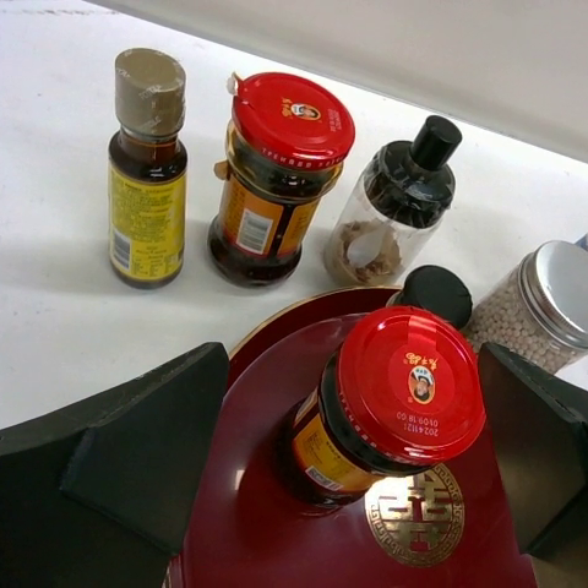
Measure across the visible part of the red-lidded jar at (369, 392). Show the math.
Real size ≈ 6.1 cm
Edge pixels: (346, 338), (405, 475)
Size in pixels = √((405 − 346)² + (475 − 338)²) = 149 px
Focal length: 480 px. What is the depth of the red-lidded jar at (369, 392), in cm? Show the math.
Depth = focal length × real size / size in pixels = 480 × 6.1 / 149 = 19.7 cm
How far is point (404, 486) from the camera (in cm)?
30.8
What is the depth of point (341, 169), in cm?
27.0
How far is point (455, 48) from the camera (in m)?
0.52
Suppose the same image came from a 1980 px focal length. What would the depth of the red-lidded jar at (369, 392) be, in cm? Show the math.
Depth = focal length × real size / size in pixels = 1980 × 6.1 / 149 = 81.1 cm
